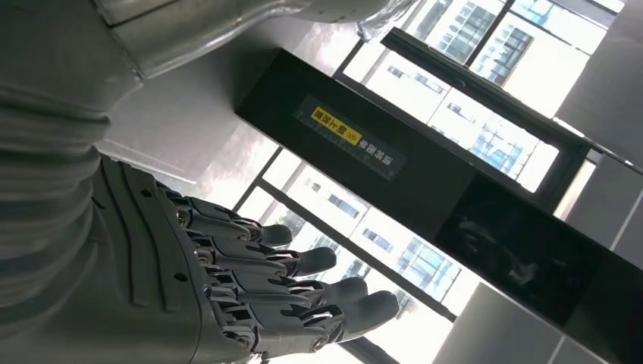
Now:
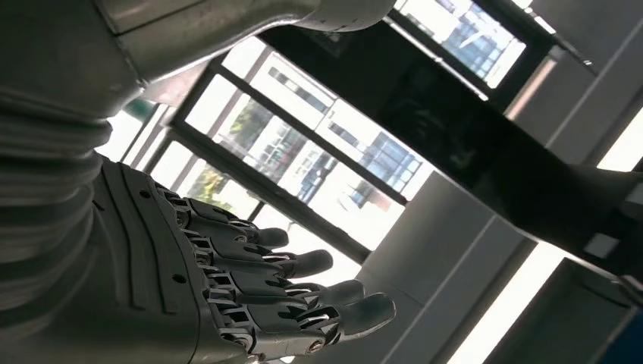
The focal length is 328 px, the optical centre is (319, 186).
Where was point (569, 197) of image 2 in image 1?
out of view
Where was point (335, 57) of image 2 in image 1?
[387, 179]
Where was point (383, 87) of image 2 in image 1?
[441, 210]
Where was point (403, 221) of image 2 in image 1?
[452, 340]
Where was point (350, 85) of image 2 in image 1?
[404, 208]
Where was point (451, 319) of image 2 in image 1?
out of view
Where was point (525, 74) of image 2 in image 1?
[564, 177]
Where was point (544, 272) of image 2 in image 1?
out of view
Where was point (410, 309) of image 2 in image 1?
out of view
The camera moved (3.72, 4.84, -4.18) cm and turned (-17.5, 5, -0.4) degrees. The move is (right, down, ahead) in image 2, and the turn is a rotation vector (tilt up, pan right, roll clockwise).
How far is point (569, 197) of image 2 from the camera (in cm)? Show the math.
In image 1: out of view, so can't triangulate
Estimated depth ≈ 52.1 cm
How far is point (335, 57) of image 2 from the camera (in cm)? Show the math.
In image 1: (387, 179)
Lens distortion: small
Corrected for the turn = (387, 179) rotated by (17.5, -5, 0.4) degrees = (361, 76)
Disparity in x = 361 − 335 = 26 px
Pixels from centre = 361 − 319 = 42 px
Depth = (focal length × move right − pixels from centre × move ahead) / disparity = (328 × 3.72 − 42 × (-4.18)) / 26 = (1220.16 − (-175.56)) / 26 = 1395.72 / 26 = 53.7 cm
